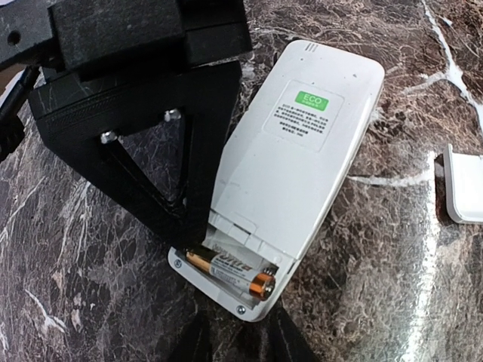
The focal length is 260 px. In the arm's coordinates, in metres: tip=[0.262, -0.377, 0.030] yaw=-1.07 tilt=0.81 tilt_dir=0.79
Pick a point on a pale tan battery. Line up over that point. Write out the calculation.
Pale tan battery: at (253, 282)
Spot straight below the gripper: (245, 316)
Gap right in the picture ≈ 0.006 m
Gap up in the picture ≈ 0.015 m
Picture right, in the arm's axes = (cos(yaw), sin(yaw)) = (cos(-1.07), sin(-1.07)) = (0.480, -0.877)
Picture up, in the arm's axes = (-sin(yaw), cos(yaw)) = (0.877, 0.480)
Move = gap right × picture right + gap up × picture up = 0.006 × (0.480, -0.877) + 0.015 × (0.877, 0.480) = (0.016, 0.002) m
Goal = tip + move = (0.262, -0.377) + (0.016, 0.002) = (0.278, -0.375) m
Length of the move = √(0.016² + 0.002²) = 0.016 m
Lined up before the move (within 0.02 m)? 0.016 < 0.02, so yes
